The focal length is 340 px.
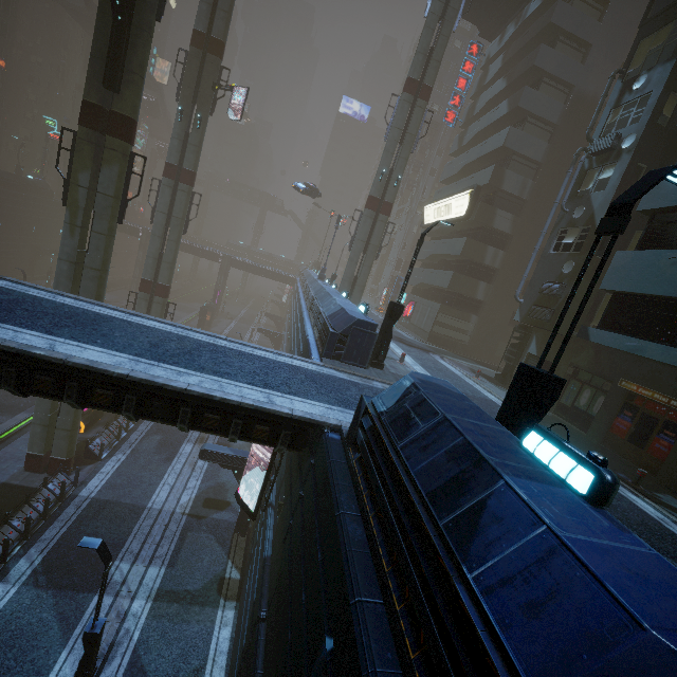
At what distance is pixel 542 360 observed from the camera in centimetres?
635

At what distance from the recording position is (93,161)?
51.4 feet

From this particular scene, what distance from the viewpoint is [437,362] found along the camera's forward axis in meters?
22.0

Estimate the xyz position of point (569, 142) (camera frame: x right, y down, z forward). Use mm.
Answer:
(19076, -16195, 27938)

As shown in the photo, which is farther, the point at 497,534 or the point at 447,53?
the point at 447,53

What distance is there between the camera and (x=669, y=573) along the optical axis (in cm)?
300

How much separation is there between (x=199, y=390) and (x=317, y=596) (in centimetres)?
472

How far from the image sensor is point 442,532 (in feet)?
12.3

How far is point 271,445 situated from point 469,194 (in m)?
27.9

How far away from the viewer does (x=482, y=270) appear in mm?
30125

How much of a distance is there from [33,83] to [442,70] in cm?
6878

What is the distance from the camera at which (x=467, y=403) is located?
639 centimetres

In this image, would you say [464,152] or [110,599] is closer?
[110,599]

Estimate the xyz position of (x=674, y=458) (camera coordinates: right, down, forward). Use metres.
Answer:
(11.74, 4.20, 11.84)

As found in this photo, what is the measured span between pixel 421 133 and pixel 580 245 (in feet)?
150

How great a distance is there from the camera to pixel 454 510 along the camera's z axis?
12.7 feet

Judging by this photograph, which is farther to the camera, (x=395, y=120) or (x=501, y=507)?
(x=395, y=120)

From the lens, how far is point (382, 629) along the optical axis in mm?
3973

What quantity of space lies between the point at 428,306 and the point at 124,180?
81.9 feet

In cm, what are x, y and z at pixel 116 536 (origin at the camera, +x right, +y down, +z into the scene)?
(-1096, 981, 1673)

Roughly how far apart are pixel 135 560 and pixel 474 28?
7250 centimetres

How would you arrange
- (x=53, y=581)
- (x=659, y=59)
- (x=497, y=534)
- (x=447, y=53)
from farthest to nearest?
(x=447, y=53) → (x=659, y=59) → (x=53, y=581) → (x=497, y=534)

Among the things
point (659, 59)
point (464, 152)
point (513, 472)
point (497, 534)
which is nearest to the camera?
point (497, 534)
